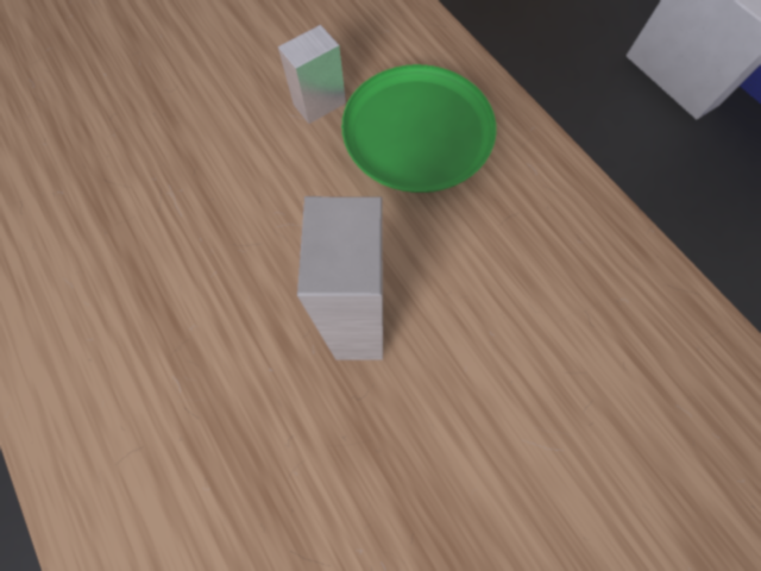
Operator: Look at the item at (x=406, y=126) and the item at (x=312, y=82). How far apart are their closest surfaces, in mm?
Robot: 6
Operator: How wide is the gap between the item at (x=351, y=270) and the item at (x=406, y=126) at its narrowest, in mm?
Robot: 101
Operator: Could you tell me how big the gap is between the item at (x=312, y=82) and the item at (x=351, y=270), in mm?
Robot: 184
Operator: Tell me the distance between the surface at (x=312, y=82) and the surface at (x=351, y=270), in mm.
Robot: 261
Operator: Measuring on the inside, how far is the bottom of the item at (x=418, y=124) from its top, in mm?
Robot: 10
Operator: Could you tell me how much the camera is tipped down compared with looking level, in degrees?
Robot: 70
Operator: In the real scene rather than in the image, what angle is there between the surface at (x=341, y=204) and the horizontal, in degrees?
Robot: 1
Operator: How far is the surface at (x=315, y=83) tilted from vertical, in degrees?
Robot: 0
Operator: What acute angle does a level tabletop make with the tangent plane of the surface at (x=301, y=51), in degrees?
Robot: 0
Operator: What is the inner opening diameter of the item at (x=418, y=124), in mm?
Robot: 143
